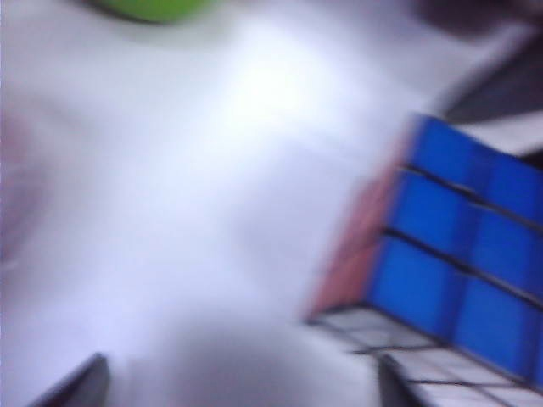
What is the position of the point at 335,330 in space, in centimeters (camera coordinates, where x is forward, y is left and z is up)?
(11.6, -1.7, -3.8)

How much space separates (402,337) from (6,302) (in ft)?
0.385

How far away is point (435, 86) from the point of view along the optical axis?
191mm

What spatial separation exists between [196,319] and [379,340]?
0.061m

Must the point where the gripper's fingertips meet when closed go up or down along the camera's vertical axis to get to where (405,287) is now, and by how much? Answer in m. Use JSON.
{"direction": "up", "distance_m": 0.020}

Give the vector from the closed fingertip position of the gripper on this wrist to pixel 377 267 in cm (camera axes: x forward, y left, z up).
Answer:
(-0.8, -3.2, 2.4)

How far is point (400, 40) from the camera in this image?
0.199 meters

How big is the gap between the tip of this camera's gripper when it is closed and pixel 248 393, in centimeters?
3.6

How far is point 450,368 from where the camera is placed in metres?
0.093

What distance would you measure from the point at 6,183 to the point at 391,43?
0.180m

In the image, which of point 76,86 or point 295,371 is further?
point 76,86

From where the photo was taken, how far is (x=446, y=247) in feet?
0.297

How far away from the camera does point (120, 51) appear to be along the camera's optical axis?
162mm

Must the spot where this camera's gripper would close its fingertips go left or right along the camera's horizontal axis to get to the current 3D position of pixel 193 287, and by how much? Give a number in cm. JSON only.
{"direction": "left", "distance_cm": 2.0}

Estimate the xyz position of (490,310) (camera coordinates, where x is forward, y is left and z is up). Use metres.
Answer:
(0.086, -0.047, -0.024)

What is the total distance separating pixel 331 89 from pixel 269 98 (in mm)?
30

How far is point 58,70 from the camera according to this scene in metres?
0.153

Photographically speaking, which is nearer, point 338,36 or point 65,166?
point 65,166

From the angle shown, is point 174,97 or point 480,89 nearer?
point 480,89

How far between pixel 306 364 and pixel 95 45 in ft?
0.494

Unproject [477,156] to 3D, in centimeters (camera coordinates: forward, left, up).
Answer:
(10.4, -5.3, 1.3)

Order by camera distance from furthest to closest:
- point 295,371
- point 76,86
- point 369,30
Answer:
1. point 369,30
2. point 76,86
3. point 295,371

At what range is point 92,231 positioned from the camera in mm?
133

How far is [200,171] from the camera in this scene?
0.489 ft

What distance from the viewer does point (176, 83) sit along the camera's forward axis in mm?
162

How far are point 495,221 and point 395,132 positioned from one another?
0.287 feet

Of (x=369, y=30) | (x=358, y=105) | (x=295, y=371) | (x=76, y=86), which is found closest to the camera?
(x=295, y=371)
